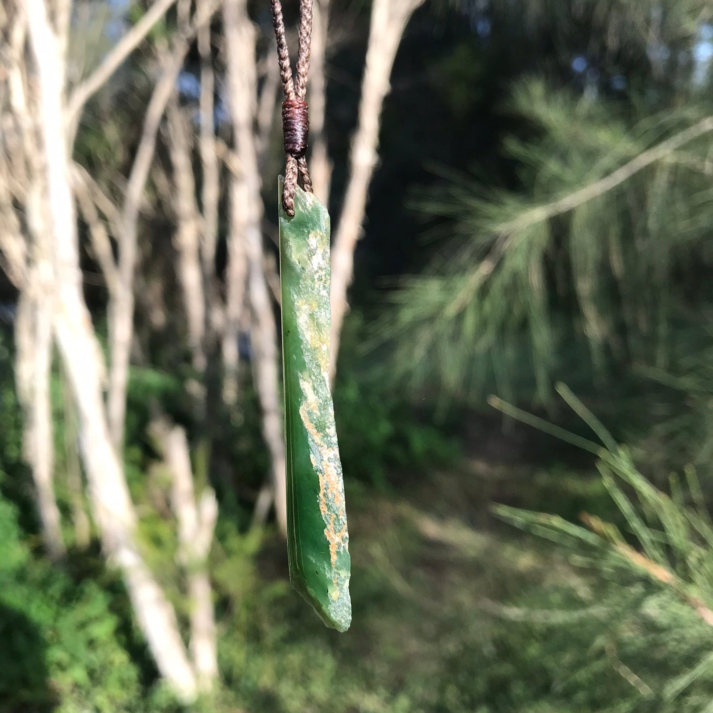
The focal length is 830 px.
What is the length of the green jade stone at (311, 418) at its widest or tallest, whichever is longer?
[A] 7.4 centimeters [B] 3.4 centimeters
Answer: [A] 7.4 centimeters
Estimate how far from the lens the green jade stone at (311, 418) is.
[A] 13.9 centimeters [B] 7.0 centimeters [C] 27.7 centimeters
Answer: [A] 13.9 centimeters
